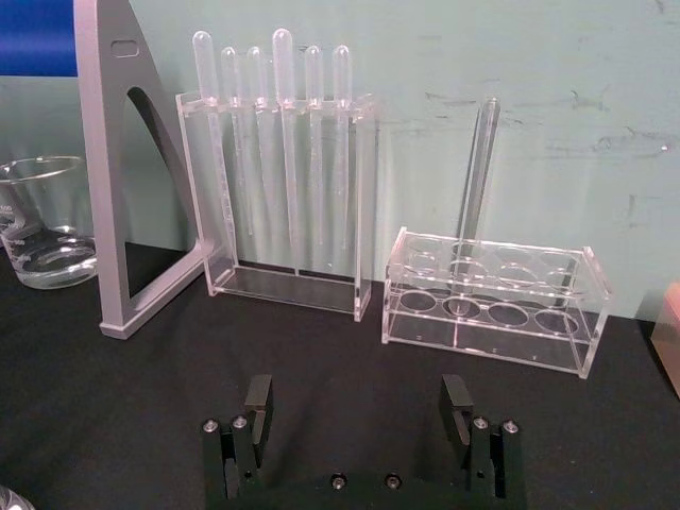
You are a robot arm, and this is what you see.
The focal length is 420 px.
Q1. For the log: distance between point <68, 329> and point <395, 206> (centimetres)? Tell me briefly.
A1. roughly 31.4 cm

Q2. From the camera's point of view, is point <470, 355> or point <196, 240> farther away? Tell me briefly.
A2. point <196, 240>

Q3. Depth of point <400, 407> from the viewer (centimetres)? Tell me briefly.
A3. Maybe 28.7 cm.

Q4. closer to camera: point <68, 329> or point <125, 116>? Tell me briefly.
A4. point <68, 329>

